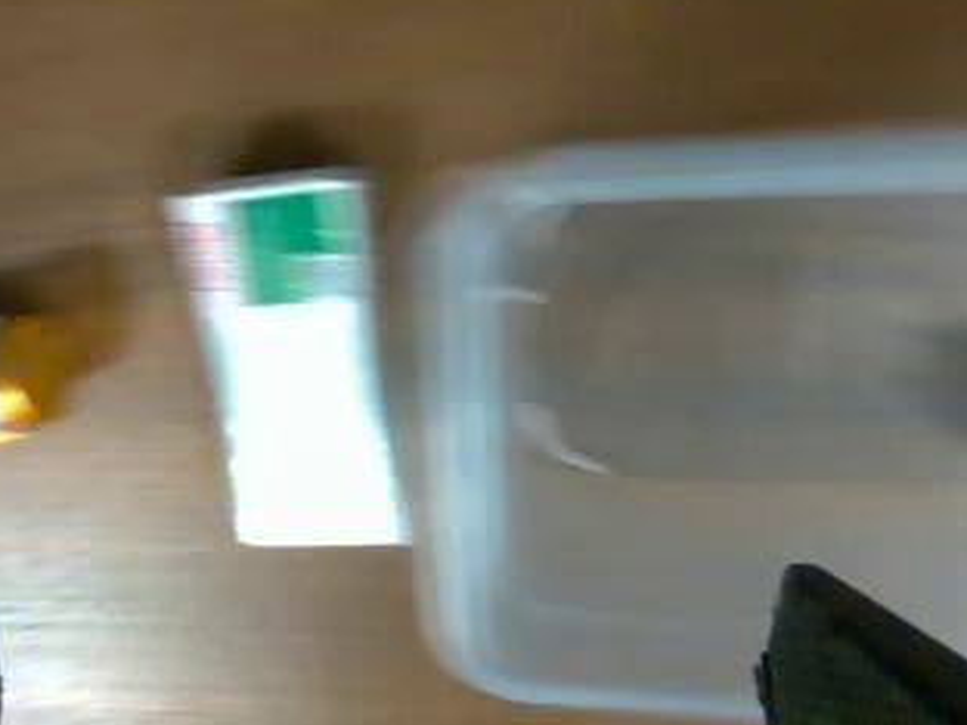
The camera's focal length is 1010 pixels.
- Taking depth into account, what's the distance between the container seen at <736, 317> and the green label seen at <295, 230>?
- 13.8 cm
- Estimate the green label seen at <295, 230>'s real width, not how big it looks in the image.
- 3.6 cm
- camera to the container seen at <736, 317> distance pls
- 31.2 cm
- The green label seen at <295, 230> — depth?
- 30.1 cm
